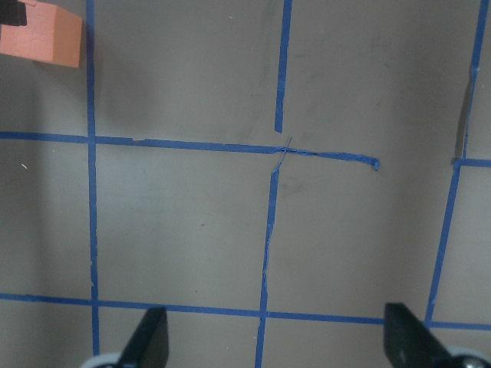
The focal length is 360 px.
How much do the fingers need to go left or right to get in line with the orange block?
Options: left by 23.0 cm | right by 23.0 cm
left by 23.0 cm
For the gripper to line up with the orange block, what vertical move in the end effector's frame is needed?
Options: up by 19.4 cm | down by 19.4 cm
up by 19.4 cm
Compute the distance along the gripper's forward axis from the finger tips to the orange block.
Options: 24.7 cm | 13.6 cm
24.7 cm
